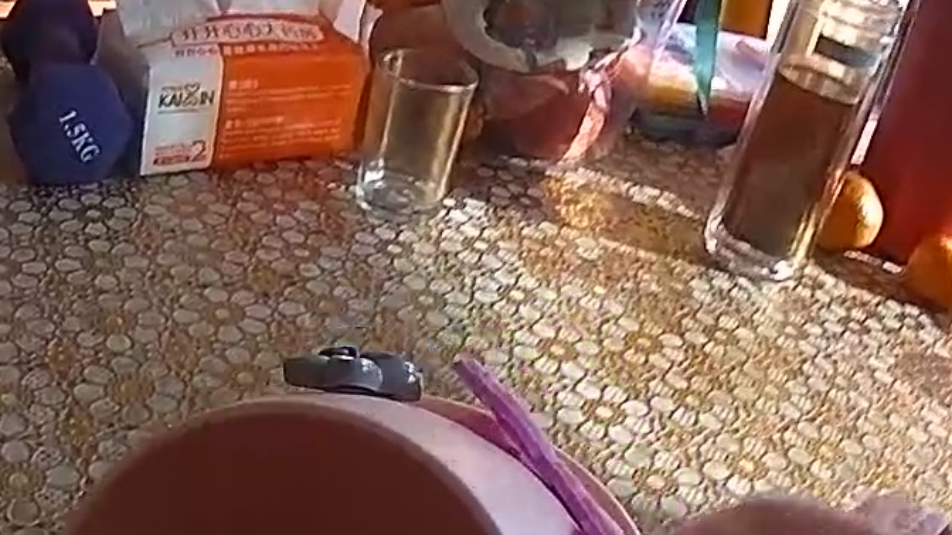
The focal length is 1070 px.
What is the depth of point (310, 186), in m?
0.551
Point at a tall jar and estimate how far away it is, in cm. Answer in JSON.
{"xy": [802, 130], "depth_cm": 56.3}
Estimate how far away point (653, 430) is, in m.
0.458
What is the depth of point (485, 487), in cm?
13.8
